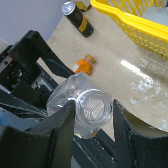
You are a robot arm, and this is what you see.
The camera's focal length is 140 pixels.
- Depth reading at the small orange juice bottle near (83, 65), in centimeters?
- 51.4 centimeters.
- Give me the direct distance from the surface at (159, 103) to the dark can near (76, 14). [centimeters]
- 39.9 centimeters.
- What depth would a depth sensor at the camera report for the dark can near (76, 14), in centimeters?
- 48.1 centimeters.
